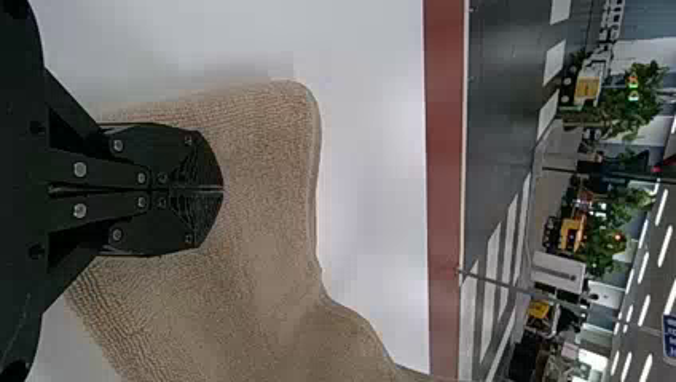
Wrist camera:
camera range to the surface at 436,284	308 centimeters
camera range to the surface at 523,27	408 centimeters
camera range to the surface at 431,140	248 centimeters
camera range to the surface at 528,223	655 centimeters
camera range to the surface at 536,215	709 centimeters
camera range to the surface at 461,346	420 centimeters
